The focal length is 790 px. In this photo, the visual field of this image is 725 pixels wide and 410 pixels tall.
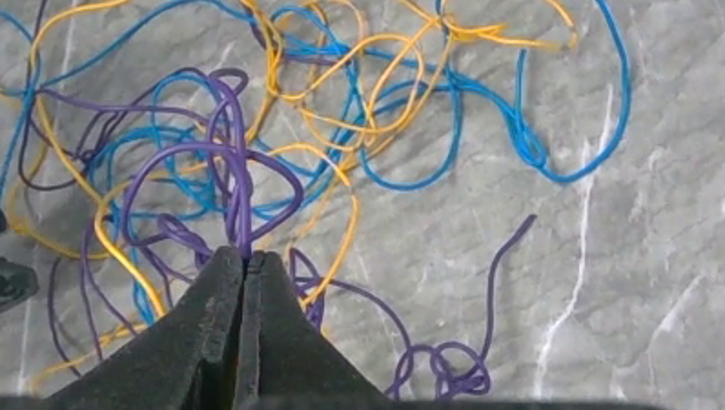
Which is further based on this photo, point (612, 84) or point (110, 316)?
point (110, 316)

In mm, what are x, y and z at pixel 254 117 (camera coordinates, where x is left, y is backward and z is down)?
(45, -324, -36)

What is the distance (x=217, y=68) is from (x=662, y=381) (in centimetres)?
20.6

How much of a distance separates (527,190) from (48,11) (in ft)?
0.77

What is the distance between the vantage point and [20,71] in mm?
358

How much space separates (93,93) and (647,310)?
24.3 cm

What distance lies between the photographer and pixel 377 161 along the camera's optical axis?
1.014ft

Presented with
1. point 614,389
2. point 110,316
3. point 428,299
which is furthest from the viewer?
point 110,316

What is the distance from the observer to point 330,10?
321 mm

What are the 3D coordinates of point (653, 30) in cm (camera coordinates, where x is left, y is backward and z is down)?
(-10.2, -29.0, -6.2)

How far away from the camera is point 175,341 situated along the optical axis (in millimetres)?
95

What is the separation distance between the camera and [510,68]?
30.1cm

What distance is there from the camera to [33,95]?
354mm

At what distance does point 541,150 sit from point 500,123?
18 millimetres

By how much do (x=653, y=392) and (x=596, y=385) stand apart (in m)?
0.02

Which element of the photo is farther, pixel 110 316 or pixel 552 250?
pixel 110 316

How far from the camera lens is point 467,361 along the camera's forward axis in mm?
292

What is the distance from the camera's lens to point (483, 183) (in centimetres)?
29.8

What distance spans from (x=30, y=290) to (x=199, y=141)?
0.09 m

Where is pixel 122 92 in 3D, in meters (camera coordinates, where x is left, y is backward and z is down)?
(0.107, -0.342, -0.051)

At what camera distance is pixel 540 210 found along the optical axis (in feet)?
0.96

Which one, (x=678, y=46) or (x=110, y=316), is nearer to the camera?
(x=678, y=46)

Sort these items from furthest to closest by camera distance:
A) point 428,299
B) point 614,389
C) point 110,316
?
point 110,316, point 428,299, point 614,389
